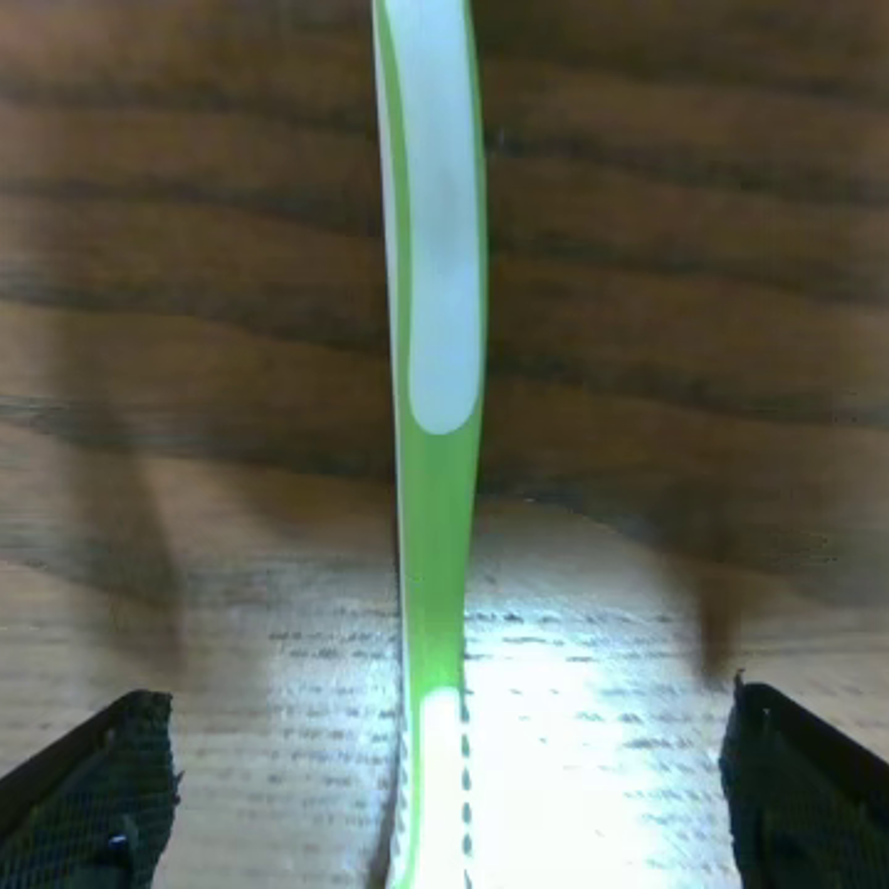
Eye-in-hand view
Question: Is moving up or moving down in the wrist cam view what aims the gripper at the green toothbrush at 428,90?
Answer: Up

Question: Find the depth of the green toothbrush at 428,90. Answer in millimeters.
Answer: About 76 millimeters

